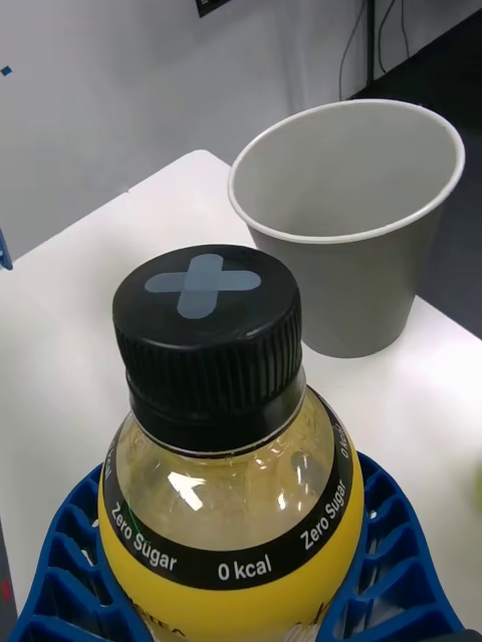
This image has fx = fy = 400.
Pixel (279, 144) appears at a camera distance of 16.9 in.
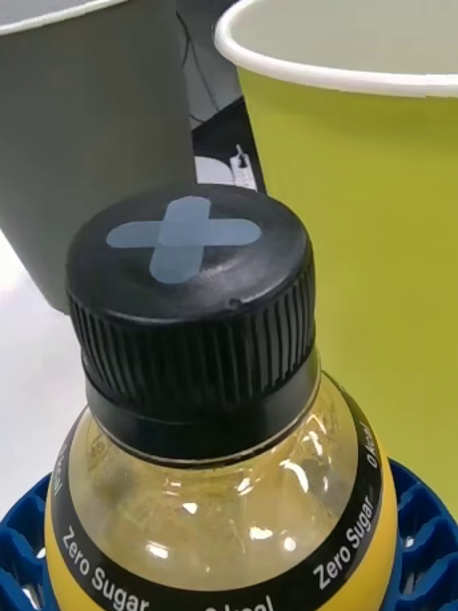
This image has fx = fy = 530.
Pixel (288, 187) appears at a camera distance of 7.2 in.
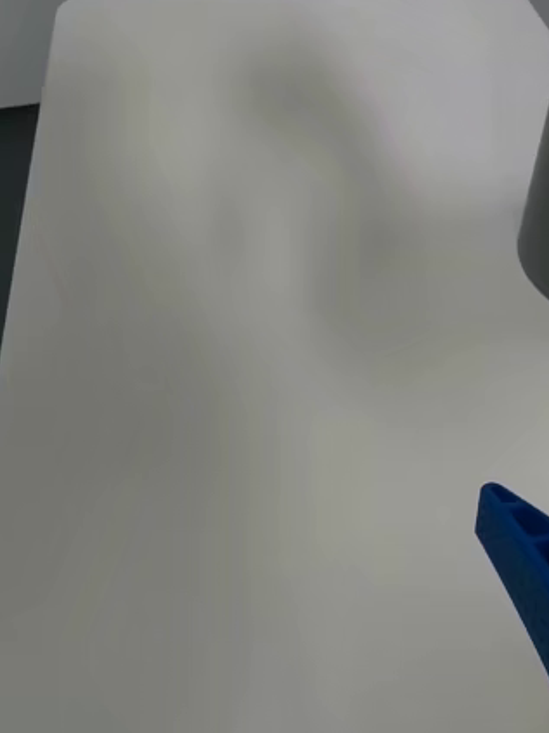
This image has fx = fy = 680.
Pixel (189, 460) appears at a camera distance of 19.5 in.
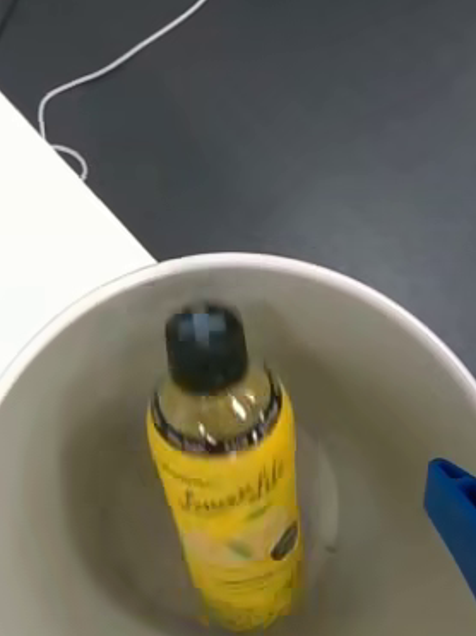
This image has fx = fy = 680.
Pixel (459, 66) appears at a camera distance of 53.4 in.
